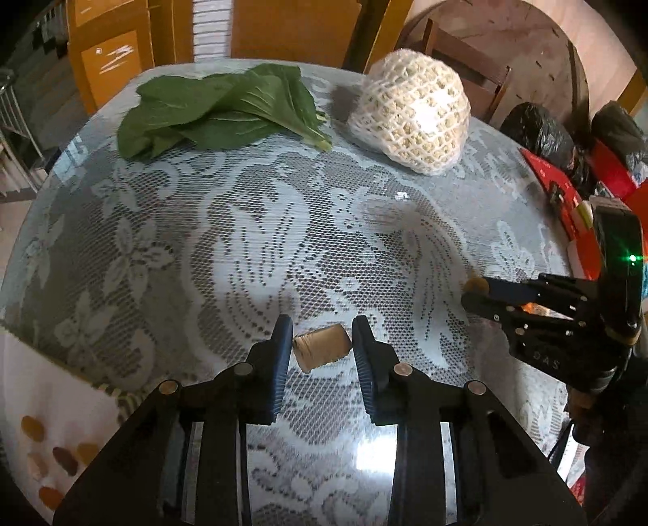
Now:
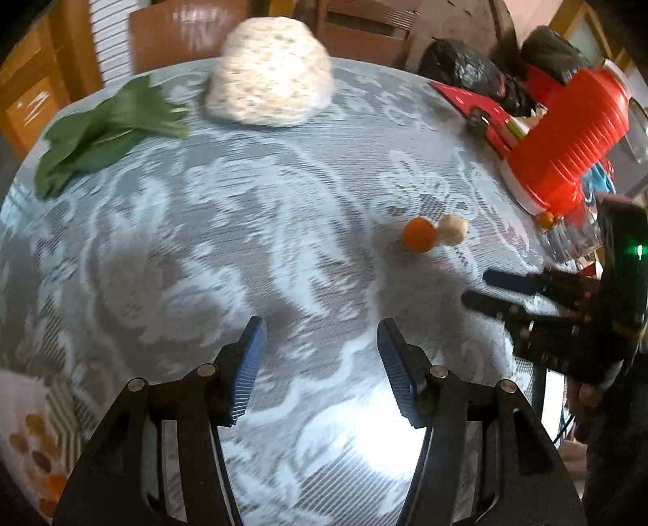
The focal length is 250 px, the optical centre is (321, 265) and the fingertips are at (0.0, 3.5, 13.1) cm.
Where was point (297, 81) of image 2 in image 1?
[447, 134]
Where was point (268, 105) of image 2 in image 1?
[421, 150]
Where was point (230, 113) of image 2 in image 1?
[382, 144]
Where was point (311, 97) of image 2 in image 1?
[454, 153]
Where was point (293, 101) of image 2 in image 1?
[441, 153]
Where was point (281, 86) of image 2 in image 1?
[434, 134]
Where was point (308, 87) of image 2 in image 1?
[454, 143]
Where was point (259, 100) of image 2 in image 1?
[415, 143]
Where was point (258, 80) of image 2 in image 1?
[417, 122]
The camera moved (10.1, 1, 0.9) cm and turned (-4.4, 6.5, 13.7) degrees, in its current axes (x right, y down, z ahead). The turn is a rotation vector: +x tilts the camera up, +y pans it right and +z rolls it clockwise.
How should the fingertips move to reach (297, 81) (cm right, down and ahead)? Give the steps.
Same point in image 1: (447, 134)
Lens distortion: too large to triangulate
Estimated depth ~ 21.3 cm
Right of the camera ~ -2.6 cm
Down from the camera ~ -19.7 cm
From the fingertips = (right, down, depth) - fingertips = (-2.6, -19.7, 21.3) - (0.0, 3.5, 13.1) = (-2.6, -23.2, 8.2) cm
Between the fingers? no
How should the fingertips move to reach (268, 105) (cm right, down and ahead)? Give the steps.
Same point in image 1: (421, 150)
Lens distortion: too large to triangulate
Estimated depth ~ 21.7 cm
Right of the camera ~ -5.5 cm
Down from the camera ~ -16.7 cm
From the fingertips = (right, down, depth) - fingertips = (-5.5, -16.7, 21.7) - (0.0, 3.5, 13.1) = (-5.5, -20.2, 8.6) cm
Between the fingers? no
